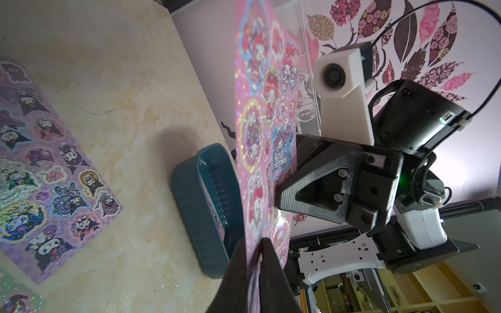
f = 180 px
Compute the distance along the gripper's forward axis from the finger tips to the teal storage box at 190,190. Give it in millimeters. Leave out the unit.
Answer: 168
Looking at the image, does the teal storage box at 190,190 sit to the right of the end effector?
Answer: No
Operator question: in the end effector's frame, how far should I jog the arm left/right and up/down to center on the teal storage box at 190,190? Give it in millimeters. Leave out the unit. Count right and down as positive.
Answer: -103, 97
